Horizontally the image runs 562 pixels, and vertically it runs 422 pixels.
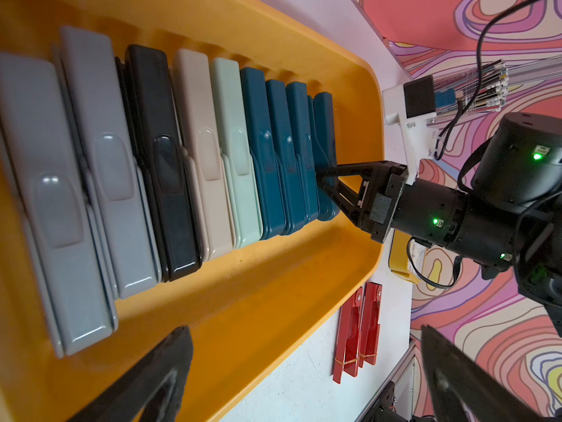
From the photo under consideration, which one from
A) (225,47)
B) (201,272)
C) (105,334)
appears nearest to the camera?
(105,334)

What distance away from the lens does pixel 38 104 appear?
118mm

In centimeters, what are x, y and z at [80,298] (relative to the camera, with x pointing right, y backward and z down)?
(-10.5, -13.6, 4.3)

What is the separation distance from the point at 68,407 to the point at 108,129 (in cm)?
14.5

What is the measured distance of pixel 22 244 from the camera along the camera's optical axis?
0.125 meters

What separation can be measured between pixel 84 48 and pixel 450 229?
11.49 inches

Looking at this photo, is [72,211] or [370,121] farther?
[370,121]

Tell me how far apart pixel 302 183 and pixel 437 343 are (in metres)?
0.185

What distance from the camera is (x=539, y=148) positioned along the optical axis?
0.151 m

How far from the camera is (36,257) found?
12.4cm

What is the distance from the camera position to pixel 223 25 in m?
0.165

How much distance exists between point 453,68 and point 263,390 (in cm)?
74.0

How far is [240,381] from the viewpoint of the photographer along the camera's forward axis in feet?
0.562

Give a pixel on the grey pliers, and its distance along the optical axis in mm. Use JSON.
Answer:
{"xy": [56, 205], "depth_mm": 126}

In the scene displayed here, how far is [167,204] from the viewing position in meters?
0.161

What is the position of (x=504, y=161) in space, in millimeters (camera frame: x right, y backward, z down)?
(177, -169, -36)

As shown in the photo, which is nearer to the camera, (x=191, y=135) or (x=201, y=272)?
(x=191, y=135)

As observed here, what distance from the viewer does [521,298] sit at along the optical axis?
532mm
